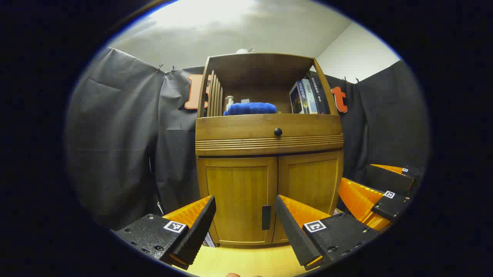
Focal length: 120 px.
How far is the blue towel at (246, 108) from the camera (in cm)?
43.8
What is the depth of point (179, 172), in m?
0.646
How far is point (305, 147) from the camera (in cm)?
36.3
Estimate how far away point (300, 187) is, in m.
0.362
